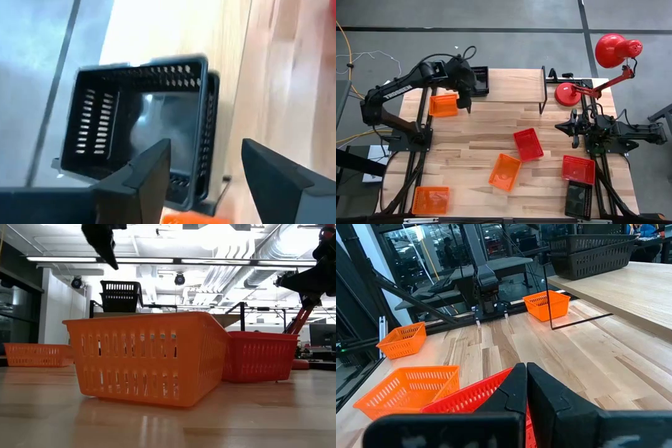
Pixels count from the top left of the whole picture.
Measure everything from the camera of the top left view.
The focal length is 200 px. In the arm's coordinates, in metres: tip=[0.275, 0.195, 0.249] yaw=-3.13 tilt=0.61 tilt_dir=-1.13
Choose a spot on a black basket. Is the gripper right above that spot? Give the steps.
Black basket: at (140, 118)
Spot straight below the gripper: (240, 152)
Gap right in the picture: about -0.120 m
Gap up in the picture: about 0.045 m
Picture right, in the arm's axes = (cos(yaw), sin(yaw)) = (cos(-3.13), sin(-3.13)) = (-1.000, -0.012)
Picture up, in the arm's axes = (-sin(yaw), cos(yaw)) = (0.012, -1.000)
Move = gap right * picture right + gap up * picture up = -0.120 * (-1.000, -0.012) + 0.045 * (0.012, -1.000) = (0.121, -0.044) m
Target = tip + move = (0.275, 0.195) + (0.121, -0.044) = (0.396, 0.151) m
Distance to move = sqrt(0.121^2 + (-0.044)^2) = 0.129 m
Lined up (within 0.02 m)? 0.129 >= 0.02, so no
